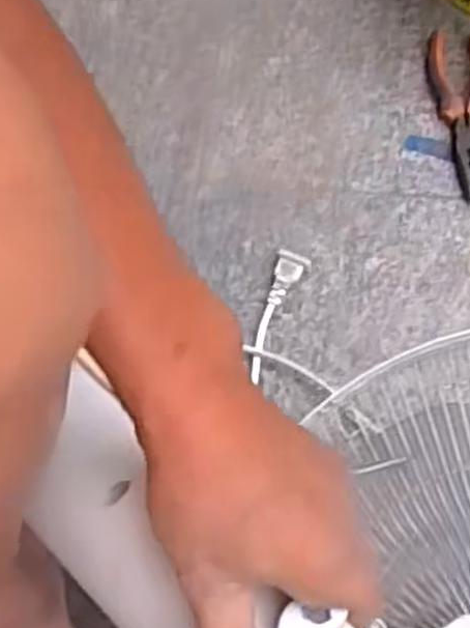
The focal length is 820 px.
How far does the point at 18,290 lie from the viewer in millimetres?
176

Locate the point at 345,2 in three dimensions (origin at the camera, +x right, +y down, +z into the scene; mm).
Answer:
(104, -298, 755)

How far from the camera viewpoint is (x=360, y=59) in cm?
72.7

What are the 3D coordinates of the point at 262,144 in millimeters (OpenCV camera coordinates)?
(24, -148, 706)

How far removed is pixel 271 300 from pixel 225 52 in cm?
25.7

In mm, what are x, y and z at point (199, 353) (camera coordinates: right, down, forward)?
(-13, 14, 312)

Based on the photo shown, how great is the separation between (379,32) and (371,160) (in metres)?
0.139

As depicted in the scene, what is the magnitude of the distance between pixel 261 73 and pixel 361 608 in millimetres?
521

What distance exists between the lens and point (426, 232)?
653 mm

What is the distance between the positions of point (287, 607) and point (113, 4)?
2.029 ft

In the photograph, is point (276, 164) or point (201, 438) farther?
point (276, 164)

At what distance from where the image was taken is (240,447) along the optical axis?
315 mm

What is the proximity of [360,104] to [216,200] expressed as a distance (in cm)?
15.8

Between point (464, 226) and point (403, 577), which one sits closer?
point (403, 577)

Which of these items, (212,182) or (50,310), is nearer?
(50,310)

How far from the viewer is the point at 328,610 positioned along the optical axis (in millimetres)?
331

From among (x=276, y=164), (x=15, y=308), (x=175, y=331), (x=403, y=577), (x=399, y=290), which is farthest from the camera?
(x=276, y=164)

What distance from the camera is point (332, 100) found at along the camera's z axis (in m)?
0.711

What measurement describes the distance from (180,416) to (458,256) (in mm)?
398

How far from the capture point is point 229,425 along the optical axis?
0.315 m

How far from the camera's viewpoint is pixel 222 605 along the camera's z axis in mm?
322

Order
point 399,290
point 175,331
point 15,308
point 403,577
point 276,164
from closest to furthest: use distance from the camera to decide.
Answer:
point 15,308 → point 175,331 → point 403,577 → point 399,290 → point 276,164

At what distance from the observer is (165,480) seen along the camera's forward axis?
1.016 ft
